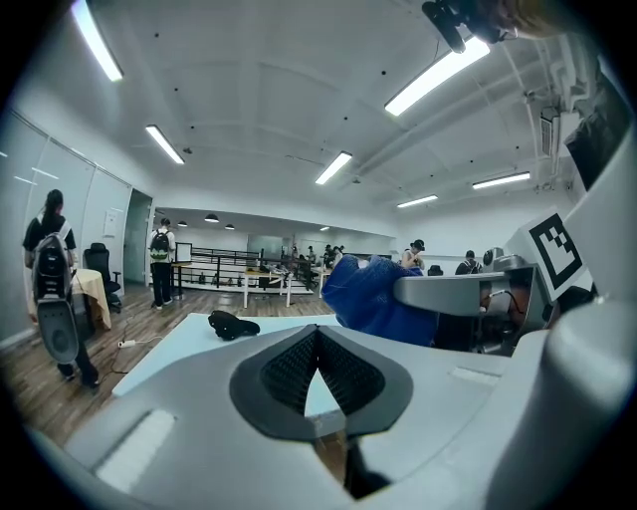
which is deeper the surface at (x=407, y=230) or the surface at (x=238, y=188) the surface at (x=407, y=230)
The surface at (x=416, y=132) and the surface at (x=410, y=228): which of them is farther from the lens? the surface at (x=410, y=228)
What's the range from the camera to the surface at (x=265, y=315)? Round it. 2.6 meters
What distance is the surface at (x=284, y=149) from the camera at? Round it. 3.2 meters
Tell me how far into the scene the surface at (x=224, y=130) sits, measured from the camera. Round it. 2.5 meters
